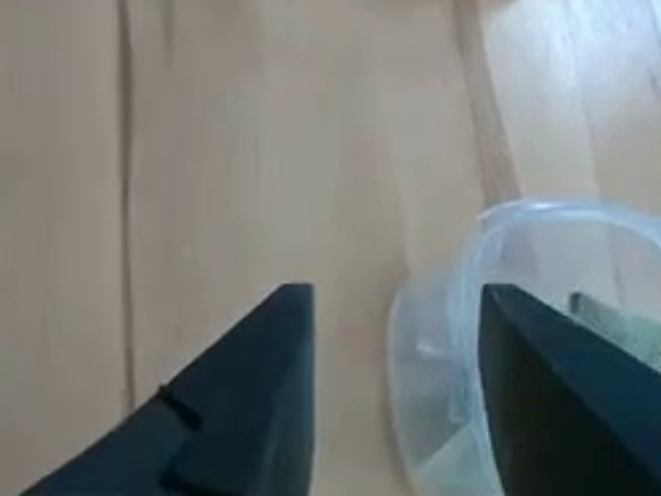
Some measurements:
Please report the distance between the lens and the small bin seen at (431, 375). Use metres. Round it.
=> 0.25
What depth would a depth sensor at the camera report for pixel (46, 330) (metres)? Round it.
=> 0.20
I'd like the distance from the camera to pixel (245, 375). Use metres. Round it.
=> 0.08
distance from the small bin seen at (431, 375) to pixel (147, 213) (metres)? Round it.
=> 0.09
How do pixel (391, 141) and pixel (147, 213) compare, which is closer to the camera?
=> pixel (147, 213)
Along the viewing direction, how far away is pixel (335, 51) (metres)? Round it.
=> 0.27
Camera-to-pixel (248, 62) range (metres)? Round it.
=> 0.25
